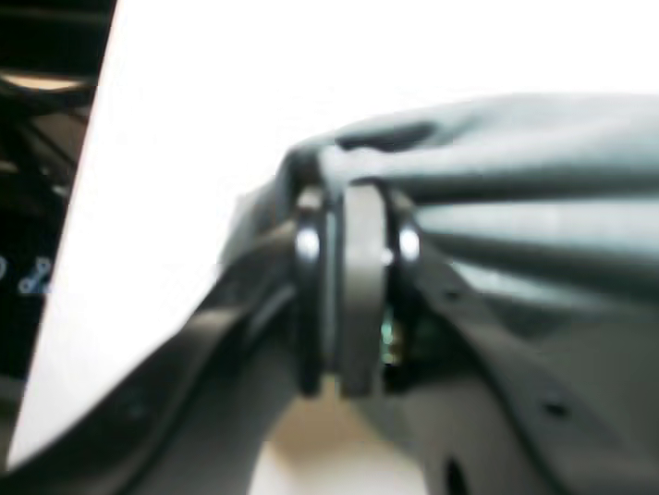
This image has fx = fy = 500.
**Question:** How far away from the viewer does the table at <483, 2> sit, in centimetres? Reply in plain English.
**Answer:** The z-distance from the camera to the table at <483, 2> is 31.6 cm.

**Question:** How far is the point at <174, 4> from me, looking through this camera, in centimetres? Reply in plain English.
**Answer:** Looking through the camera, the point at <174, 4> is about 36.1 cm away.

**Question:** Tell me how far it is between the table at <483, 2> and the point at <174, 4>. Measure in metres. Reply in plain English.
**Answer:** The straight-line distance between the table at <483, 2> and the point at <174, 4> is 0.215 m.

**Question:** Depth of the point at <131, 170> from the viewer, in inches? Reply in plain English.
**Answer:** Relative to the camera, the point at <131, 170> sits at a depth of 13.7 in.

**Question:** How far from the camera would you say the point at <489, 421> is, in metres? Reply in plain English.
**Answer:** In camera coordinates, the point at <489, 421> has a depth of 0.067 m.

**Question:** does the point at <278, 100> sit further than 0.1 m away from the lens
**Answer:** Yes.

